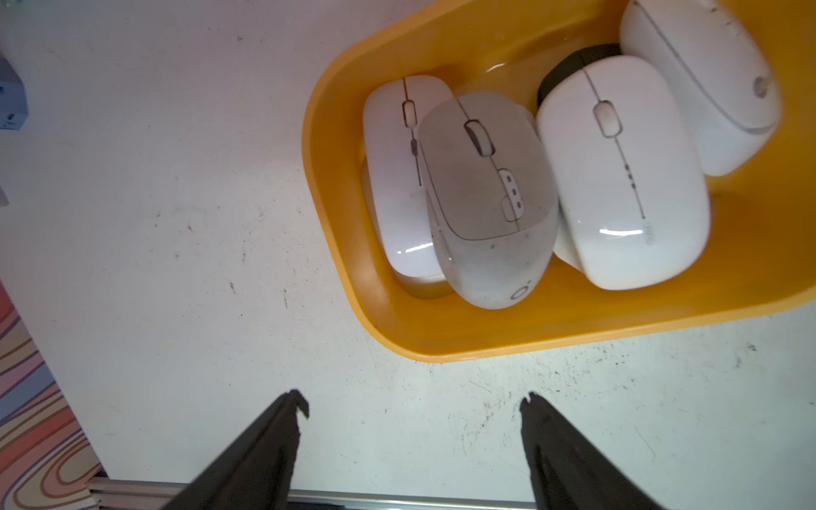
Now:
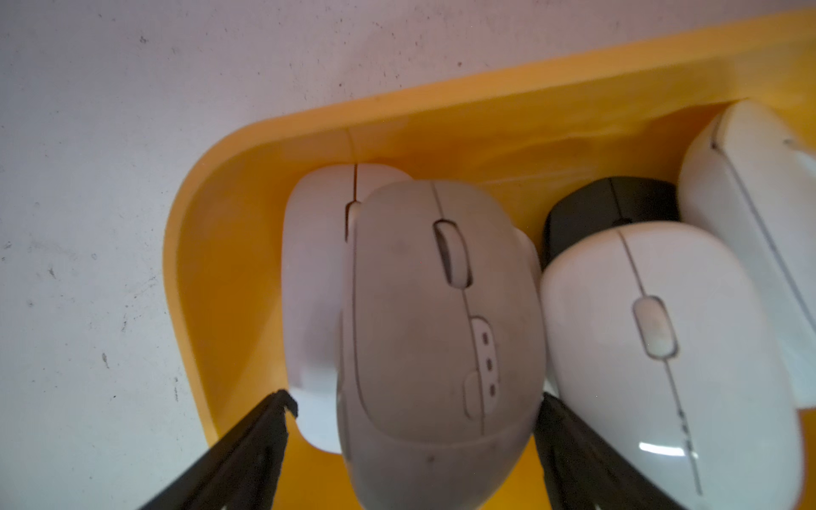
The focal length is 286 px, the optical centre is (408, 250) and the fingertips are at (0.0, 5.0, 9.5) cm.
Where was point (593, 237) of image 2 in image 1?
[567, 78]
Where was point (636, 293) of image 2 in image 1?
[595, 101]
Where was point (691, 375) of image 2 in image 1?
[632, 141]
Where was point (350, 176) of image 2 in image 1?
[401, 86]
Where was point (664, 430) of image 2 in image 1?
[616, 181]
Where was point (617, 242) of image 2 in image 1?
[581, 75]
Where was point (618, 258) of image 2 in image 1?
[581, 83]
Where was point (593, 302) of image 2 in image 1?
[569, 115]
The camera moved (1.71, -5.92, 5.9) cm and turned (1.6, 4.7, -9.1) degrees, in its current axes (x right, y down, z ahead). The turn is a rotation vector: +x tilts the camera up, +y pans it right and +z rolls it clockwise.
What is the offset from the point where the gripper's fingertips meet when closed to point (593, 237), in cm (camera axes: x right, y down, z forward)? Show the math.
Match in image 1: (567, 78)
Lens distortion: small, but non-square pixels can throw off triangulation
Estimated depth ≈ 9.0 cm
Right of the camera = (x - centre x) * depth / focal length = (593 - 408) * 9.0 / 286 = 5.8 cm
Down from the camera = (y - centre y) * depth / focal length = (237 - 250) * 9.0 / 286 = -0.4 cm
Offset = (right, down, depth) - fingertips = (5.8, -0.4, 9.0) - (0.0, 5.0, 9.5) = (5.8, -5.4, -0.5) cm
Would closing now pinch that exact spot? no
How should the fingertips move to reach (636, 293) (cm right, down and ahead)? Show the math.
Match in image 1: (595, 101)
Lens distortion: small, but non-square pixels can throw off triangulation
Estimated depth ≈ 8.3 cm
Right of the camera = (x - centre x) * depth / focal length = (636 - 408) * 8.3 / 286 = 6.6 cm
Down from the camera = (y - centre y) * depth / focal length = (293 - 250) * 8.3 / 286 = 1.2 cm
Offset = (right, down, depth) - fingertips = (6.6, 1.2, 8.3) - (0.0, 5.0, 9.5) = (6.6, -3.8, -1.2) cm
Would closing now pinch that exact spot? no
